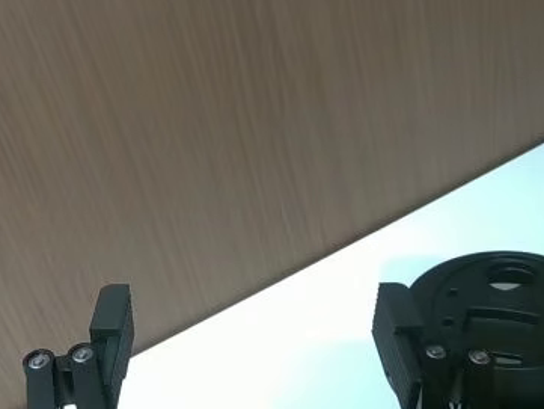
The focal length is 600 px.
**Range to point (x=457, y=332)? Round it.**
roughly 21 cm

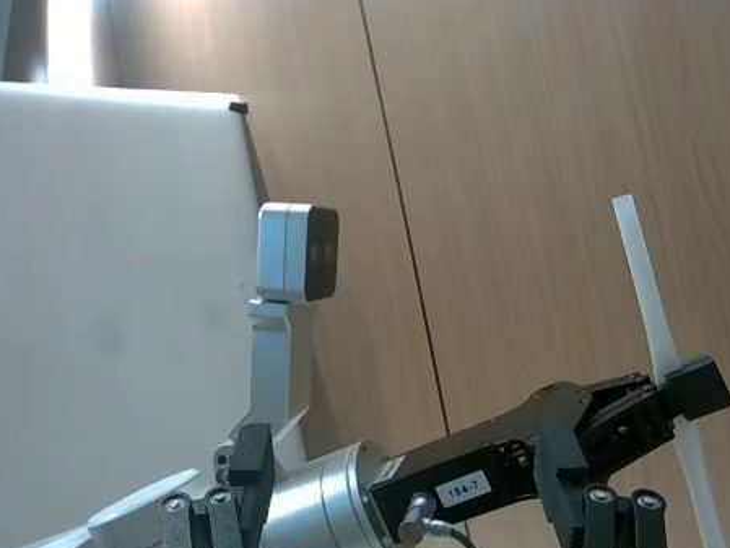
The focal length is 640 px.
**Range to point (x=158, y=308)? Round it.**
roughly 83 cm

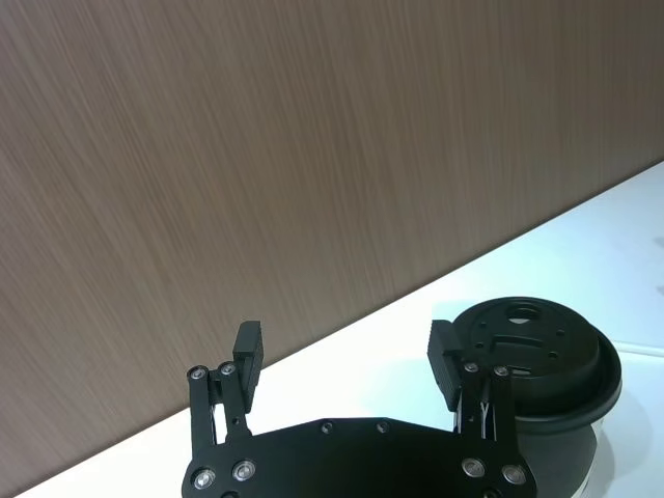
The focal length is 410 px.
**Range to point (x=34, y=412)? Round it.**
roughly 33 cm

